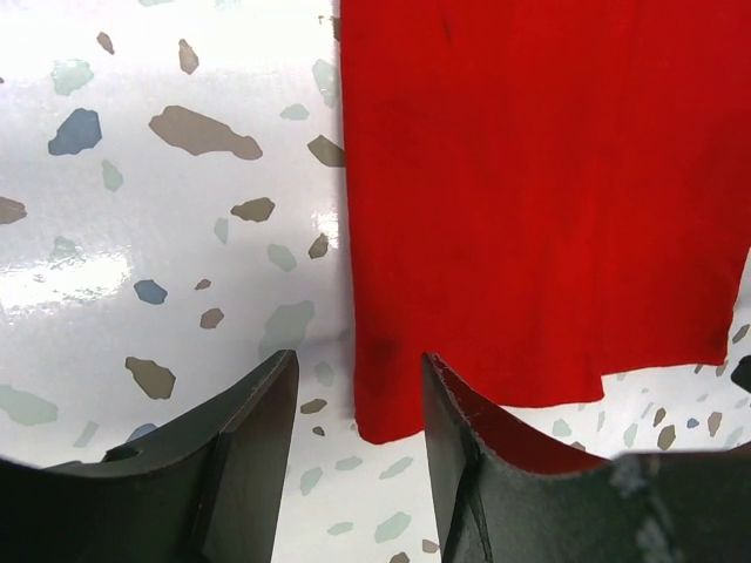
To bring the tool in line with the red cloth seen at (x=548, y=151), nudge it right.
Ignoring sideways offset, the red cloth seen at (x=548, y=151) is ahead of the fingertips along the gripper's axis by 7.1 cm.
